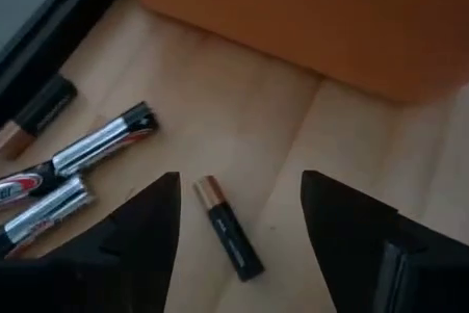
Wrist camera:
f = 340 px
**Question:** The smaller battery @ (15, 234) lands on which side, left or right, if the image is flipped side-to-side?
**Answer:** right

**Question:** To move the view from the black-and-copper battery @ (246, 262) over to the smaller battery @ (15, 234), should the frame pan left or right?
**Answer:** left

